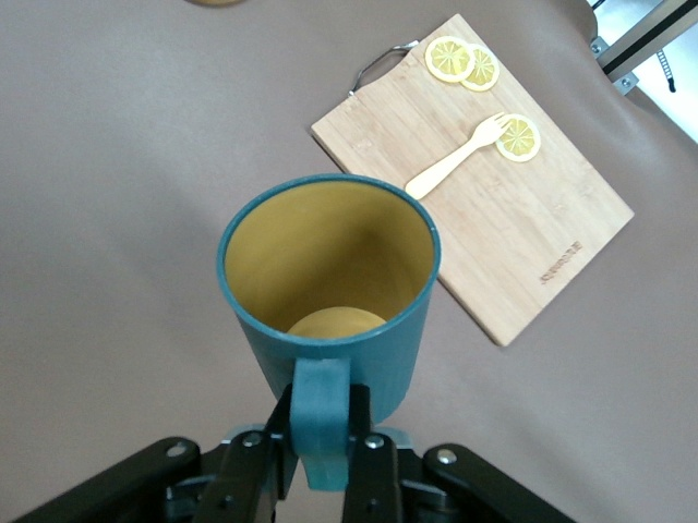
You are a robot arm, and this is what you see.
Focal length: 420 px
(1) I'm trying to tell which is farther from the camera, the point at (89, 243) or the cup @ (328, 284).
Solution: the point at (89, 243)
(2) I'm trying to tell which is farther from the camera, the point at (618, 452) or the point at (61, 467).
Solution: the point at (618, 452)
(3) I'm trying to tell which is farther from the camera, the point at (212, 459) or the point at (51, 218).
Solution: the point at (51, 218)
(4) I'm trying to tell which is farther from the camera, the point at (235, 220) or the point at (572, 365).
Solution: the point at (572, 365)
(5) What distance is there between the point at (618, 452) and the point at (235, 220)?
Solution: 21.3 inches
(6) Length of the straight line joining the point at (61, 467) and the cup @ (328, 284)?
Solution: 15.1 inches
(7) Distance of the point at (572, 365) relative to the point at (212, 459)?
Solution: 19.1 inches
